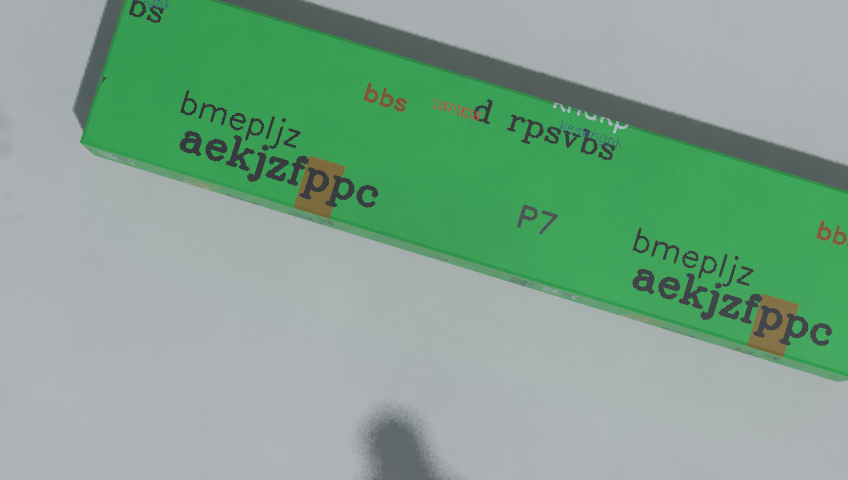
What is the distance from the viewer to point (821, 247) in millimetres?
863

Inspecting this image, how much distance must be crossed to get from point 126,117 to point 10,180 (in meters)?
0.054

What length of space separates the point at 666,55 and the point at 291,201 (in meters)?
0.115

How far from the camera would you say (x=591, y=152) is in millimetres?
864

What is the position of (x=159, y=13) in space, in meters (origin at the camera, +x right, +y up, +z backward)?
(-0.068, 0.059, -0.867)

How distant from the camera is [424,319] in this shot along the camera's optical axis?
90.1 cm

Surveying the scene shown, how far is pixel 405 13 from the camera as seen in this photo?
90.6cm

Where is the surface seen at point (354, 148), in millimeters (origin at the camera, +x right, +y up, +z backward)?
(-18, 24, -864)

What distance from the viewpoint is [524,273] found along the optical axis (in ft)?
2.829

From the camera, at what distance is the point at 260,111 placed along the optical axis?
86.5 cm

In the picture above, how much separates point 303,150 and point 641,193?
0.088 meters

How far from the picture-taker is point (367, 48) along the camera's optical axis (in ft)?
2.841

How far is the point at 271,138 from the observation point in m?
0.865

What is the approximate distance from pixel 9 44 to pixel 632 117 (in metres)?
0.169

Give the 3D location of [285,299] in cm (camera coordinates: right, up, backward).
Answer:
(-3.7, -1.6, -90.1)

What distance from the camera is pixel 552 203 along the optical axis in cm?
86.3

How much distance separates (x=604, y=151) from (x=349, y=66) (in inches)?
2.73

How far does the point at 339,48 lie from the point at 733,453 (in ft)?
0.502
